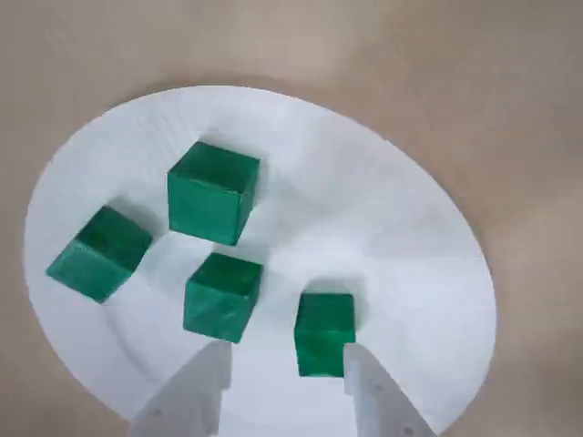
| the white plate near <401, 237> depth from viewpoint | 13.6 centimetres |
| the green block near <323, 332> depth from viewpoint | 13.4 centimetres |
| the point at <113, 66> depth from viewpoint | 12.5 centimetres |
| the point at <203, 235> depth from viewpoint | 12.2 centimetres |
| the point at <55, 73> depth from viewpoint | 12.8 centimetres |
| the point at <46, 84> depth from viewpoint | 12.9 centimetres |
